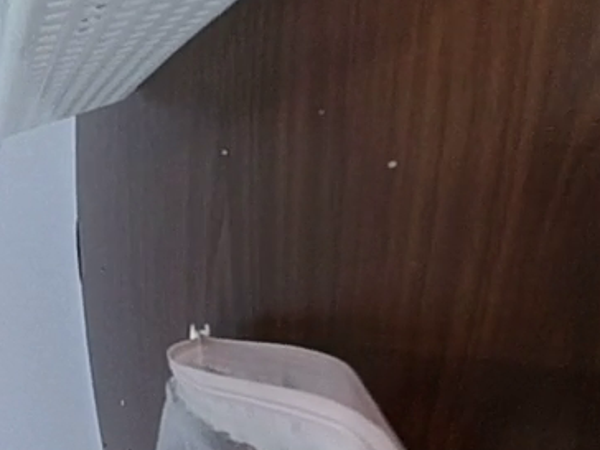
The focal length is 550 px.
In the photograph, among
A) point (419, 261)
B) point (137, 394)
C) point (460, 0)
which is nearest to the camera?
point (460, 0)

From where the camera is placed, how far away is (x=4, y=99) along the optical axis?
212mm

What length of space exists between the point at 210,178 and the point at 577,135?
0.201 m

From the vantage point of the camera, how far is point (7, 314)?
652 millimetres

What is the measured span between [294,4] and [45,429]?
73.3 centimetres

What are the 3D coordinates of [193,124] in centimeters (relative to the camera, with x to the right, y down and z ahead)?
(-5.8, -5.4, 29.4)

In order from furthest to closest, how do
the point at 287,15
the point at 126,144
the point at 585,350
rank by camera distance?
1. the point at 126,144
2. the point at 287,15
3. the point at 585,350

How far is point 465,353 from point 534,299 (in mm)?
29

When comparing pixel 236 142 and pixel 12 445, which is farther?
pixel 12 445

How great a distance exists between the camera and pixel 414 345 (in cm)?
16.3

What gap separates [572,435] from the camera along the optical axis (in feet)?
0.382

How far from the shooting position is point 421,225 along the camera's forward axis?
15.7cm

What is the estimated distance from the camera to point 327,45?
0.615 ft

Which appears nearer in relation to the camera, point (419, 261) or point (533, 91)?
point (533, 91)

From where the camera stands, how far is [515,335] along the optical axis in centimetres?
13.1

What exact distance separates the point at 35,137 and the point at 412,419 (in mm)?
604

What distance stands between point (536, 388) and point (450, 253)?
0.143ft

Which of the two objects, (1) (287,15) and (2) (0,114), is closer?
(1) (287,15)

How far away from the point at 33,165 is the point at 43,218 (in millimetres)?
68

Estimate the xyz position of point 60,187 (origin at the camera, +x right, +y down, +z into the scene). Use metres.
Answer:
(-0.301, -0.049, 0.653)

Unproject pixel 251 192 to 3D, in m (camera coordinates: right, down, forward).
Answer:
(-0.021, -0.014, 0.243)

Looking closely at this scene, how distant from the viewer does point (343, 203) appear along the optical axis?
18.7cm

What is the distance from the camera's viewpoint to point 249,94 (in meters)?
0.238
